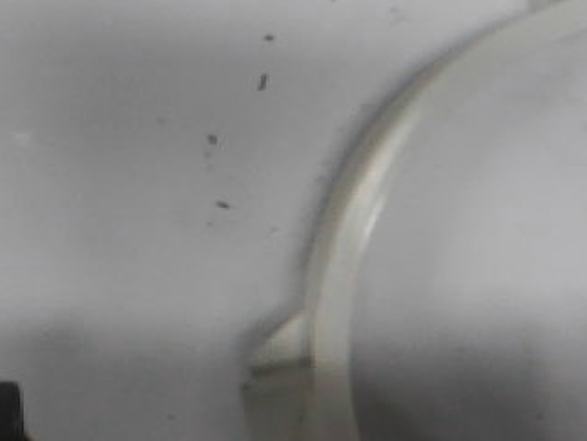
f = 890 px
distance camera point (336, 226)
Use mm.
Depth: 150 millimeters.
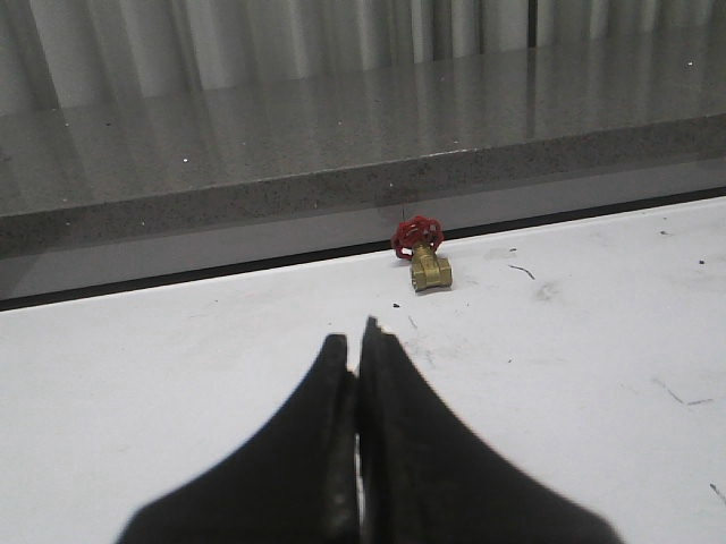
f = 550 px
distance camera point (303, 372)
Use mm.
Depth: 416 millimeters.
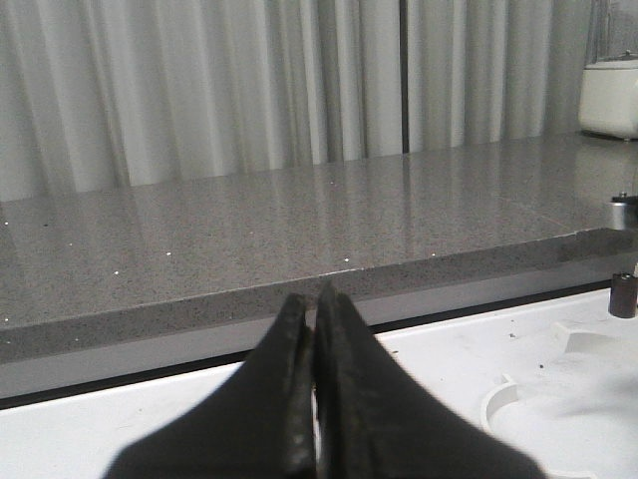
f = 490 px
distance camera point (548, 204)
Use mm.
Depth: 777 millimeters.
